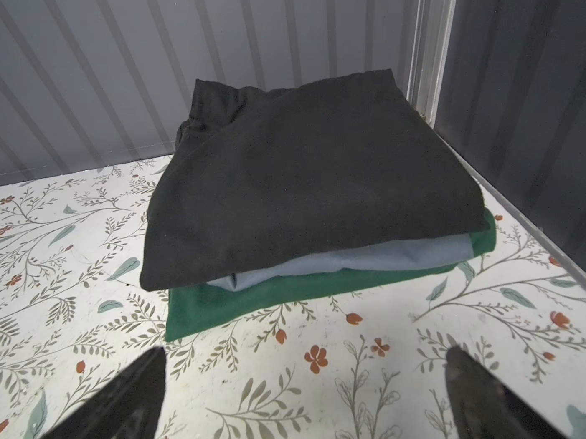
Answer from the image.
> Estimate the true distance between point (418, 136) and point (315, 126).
Estimated: 8.8 cm.
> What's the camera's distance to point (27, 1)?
Roughly 32.4 cm.
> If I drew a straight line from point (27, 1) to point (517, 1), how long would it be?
About 53.8 cm, straight-line.
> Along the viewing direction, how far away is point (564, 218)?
Close to 26.7 cm.
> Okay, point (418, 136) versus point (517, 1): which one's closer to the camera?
It looks like point (418, 136) is nearer.
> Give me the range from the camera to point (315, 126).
I'd say 24.2 cm.
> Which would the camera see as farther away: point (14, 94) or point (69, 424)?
The more distant is point (14, 94).
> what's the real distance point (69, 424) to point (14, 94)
I get 49.3 cm.
